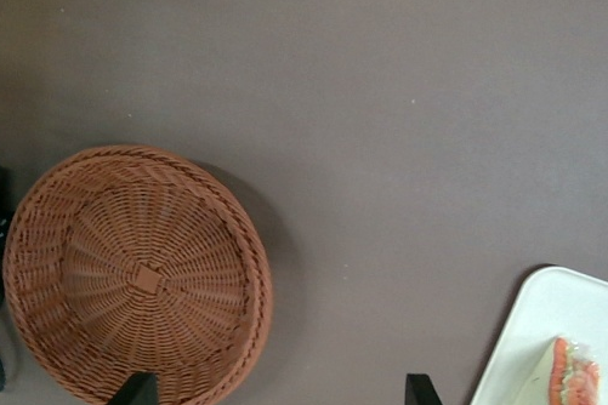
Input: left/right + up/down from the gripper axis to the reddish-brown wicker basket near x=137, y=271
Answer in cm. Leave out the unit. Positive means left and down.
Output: [+18.6, +4.9]
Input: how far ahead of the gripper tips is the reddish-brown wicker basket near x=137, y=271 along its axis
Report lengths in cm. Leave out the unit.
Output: 35.1
